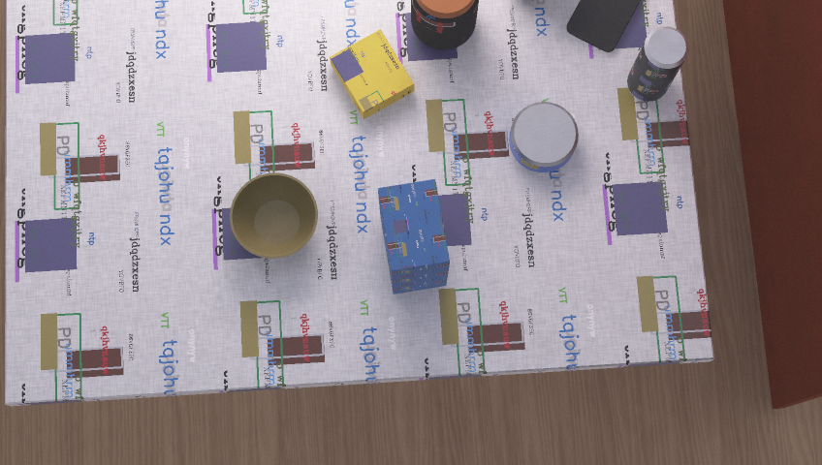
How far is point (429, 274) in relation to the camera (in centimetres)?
154.7

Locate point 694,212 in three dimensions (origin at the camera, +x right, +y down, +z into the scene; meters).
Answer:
(0.357, -0.025, 1.661)

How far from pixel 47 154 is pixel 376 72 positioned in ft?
1.415

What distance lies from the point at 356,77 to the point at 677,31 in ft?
1.314

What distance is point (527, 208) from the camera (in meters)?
1.662

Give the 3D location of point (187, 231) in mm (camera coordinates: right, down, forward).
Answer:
(-280, -2, 1655)

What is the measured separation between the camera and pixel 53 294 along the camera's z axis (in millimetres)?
1637

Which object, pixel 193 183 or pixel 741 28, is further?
pixel 741 28

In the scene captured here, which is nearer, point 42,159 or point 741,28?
point 42,159

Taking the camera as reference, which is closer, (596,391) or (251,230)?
(251,230)

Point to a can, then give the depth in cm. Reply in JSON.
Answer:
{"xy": [657, 63], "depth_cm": 156.4}

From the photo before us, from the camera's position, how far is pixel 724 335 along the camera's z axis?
2.462 meters

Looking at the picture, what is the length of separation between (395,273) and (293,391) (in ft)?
3.237

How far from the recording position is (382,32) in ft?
5.518

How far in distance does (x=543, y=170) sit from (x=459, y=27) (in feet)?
0.675

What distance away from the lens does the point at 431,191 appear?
4.942 feet

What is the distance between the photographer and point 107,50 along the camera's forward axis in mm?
1706

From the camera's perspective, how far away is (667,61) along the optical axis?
156.2 cm
